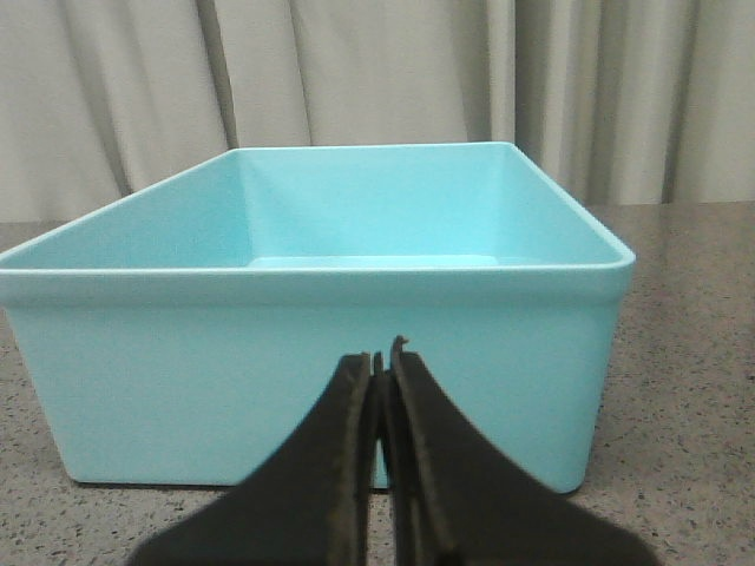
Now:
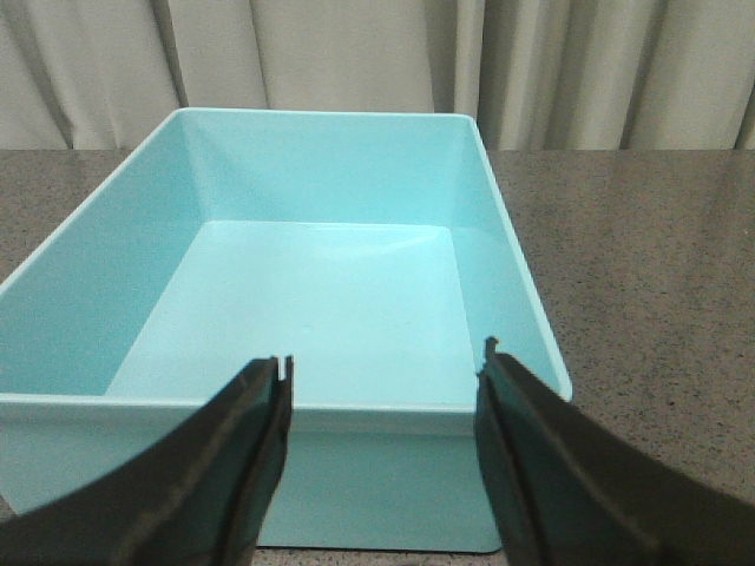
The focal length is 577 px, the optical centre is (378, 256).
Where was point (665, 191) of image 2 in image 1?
[716, 228]
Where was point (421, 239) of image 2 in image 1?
[468, 266]
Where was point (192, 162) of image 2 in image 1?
[245, 197]
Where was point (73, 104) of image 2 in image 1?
[137, 173]
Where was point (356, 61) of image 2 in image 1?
[398, 124]
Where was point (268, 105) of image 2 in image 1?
hidden
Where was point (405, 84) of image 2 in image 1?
hidden
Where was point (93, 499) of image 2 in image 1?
on the gripper
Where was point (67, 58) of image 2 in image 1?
[135, 131]
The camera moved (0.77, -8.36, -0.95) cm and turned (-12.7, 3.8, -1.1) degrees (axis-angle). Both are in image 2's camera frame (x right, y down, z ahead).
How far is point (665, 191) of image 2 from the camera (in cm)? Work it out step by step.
In image 1: (716, 228)
Lens distortion: small
With the camera's turn undone = (716, 228) rotated by (12.7, -3.8, 1.1) degrees = (678, 106)
Disparity in y = 106 − 191 = -85 px
Pixels from centre = 106 − 256 = -150 px
Depth = (focal length × move down − pixels from centre × move ahead) / disparity = (577 × (-8.36) − (-150) × (-0.95)) / (-85) = (-4823.72 − 142.5) / (-85) = -4966.22 / (-85) = 58.4 cm
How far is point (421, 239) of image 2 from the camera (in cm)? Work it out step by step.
In image 1: (468, 266)
Lens distortion: small
With the camera's turn undone = (468, 266) rotated by (12.7, -3.8, 1.1) degrees = (431, 138)
Disparity in y = 138 − 239 = -101 px
Pixels from centre = 138 − 256 = -118 px
Depth = (focal length × move down − pixels from centre × move ahead) / disparity = (577 × (-8.36) − (-118) × (-0.95)) / (-101) = (-4823.72 − 112.1) / (-101) = -4935.82 / (-101) = 48.9 cm
